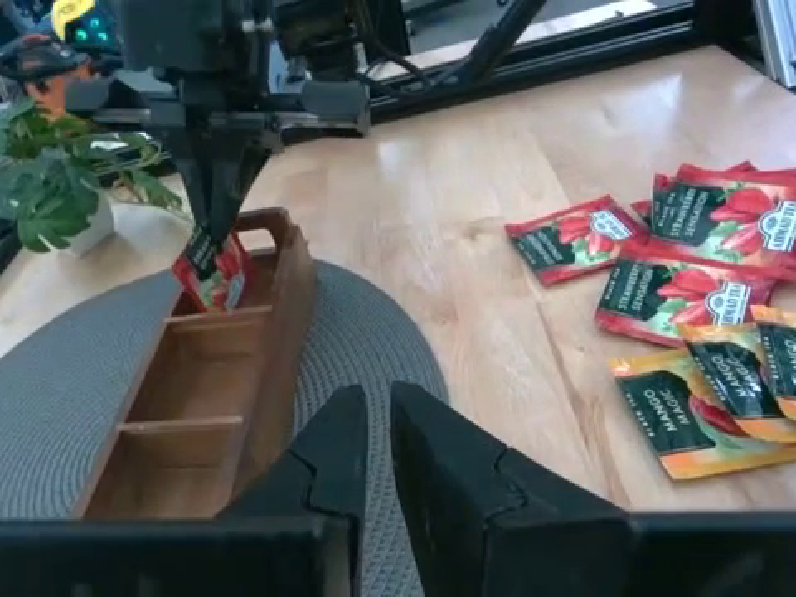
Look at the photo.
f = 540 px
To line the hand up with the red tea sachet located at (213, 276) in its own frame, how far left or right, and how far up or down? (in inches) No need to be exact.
Go 3 inches to the left and 2 inches down.
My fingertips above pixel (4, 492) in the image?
Yes.
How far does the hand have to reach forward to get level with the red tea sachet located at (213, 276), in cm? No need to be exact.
It's 23 centimeters.
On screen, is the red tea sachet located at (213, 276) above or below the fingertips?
The red tea sachet located at (213, 276) appears above the fingertips in the 2D image.
